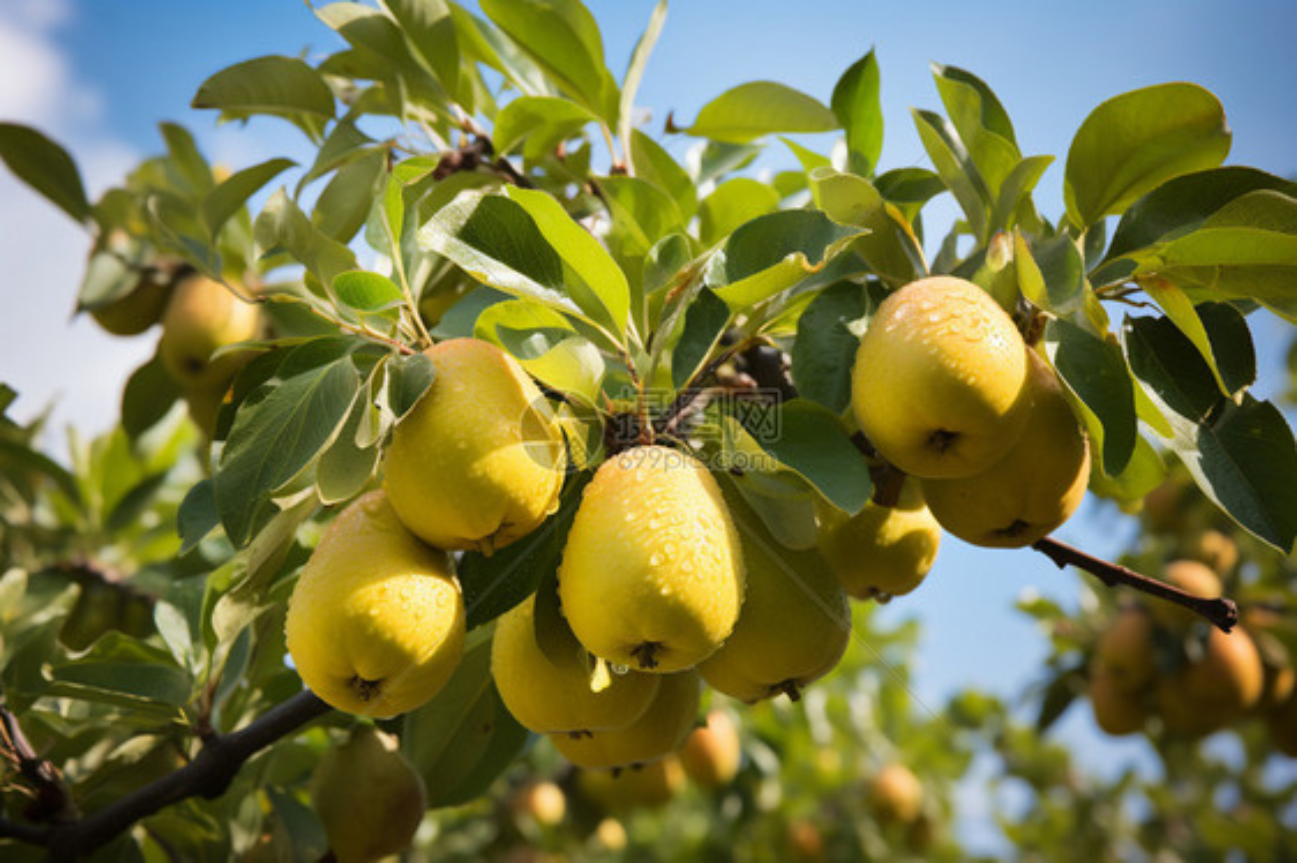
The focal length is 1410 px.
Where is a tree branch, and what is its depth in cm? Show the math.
Pixel: (1141, 582)
Endpoints: (1032, 543), (1238, 619)
Apparent size = sqrt((1238 - 1032)**2 + (619 - 543)**2) = 220 px
Real size ~ 9.2 cm
Distance = focal length * real size / apparent size = 1410 * 9.2 / 220 = 59.0 cm
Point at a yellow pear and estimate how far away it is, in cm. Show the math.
Pixel: (375, 614)
Endpoints: (368, 494), (381, 716)
Apparent size = sqrt((381 - 368)**2 + (716 - 494)**2) = 222 px
Real size ~ 8.5 cm
Distance = focal length * real size / apparent size = 1410 * 8.5 / 222 = 54.0 cm
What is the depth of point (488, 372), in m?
0.550
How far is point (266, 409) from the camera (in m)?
0.555
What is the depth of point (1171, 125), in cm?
59.8
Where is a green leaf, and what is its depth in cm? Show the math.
Pixel: (280, 441)
Endpoints: (222, 522), (345, 358)
Apparent size = sqrt((345 - 222)**2 + (522 - 358)**2) = 205 px
Real size ~ 8.0 cm
Distance = focal length * real size / apparent size = 1410 * 8.0 / 205 = 55.0 cm
